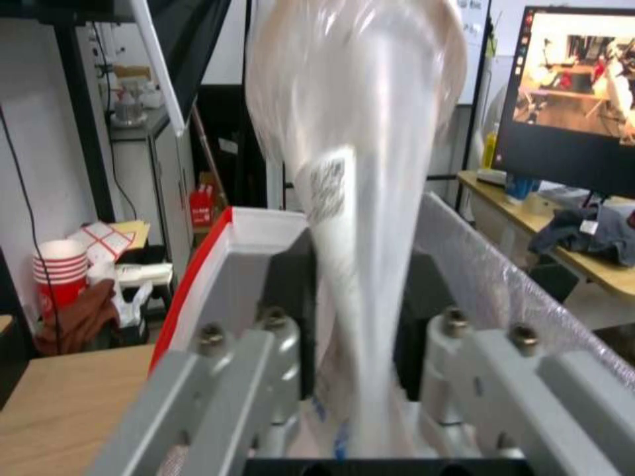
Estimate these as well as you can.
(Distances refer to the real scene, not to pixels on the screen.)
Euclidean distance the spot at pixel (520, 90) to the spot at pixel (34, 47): 138.6 cm
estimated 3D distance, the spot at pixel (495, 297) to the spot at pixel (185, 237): 208.5 cm
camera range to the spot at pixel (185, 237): 207.8 cm
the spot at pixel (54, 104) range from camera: 89.7 cm
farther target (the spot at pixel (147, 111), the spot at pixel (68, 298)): The spot at pixel (147, 111)
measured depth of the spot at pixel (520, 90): 101.3 cm
